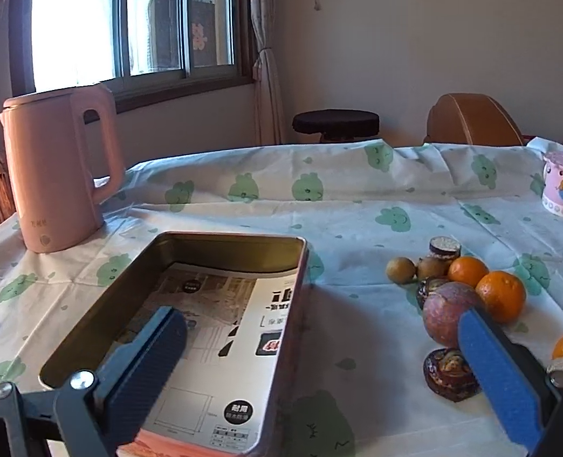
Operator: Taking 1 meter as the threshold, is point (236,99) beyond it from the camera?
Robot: Yes.
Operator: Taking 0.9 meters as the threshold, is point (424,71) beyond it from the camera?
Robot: Yes.
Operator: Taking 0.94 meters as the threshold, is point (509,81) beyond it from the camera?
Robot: Yes.
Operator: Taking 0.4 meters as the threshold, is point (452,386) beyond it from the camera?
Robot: No.
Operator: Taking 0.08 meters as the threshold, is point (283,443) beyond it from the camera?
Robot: Yes.
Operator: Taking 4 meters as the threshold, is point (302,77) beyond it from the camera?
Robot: No.
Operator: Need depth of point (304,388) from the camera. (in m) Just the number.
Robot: 0.20
